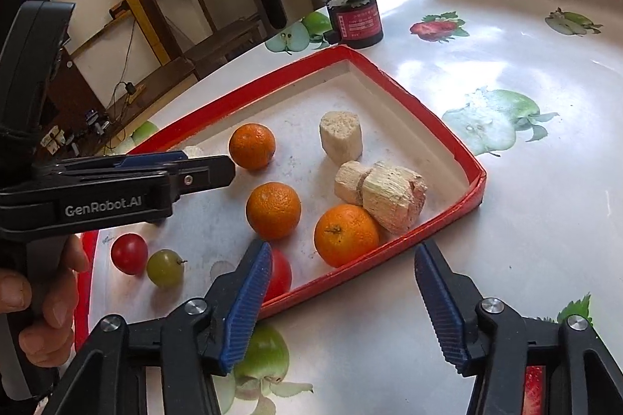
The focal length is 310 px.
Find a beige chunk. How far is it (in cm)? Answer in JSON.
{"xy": [340, 127], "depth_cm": 20.2}
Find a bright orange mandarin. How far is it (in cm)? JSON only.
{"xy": [273, 204], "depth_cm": 17.6}
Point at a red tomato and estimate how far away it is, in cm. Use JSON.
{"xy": [128, 252], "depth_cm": 18.3}
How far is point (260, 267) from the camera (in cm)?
10.1
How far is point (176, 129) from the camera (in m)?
0.271
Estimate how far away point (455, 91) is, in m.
0.251
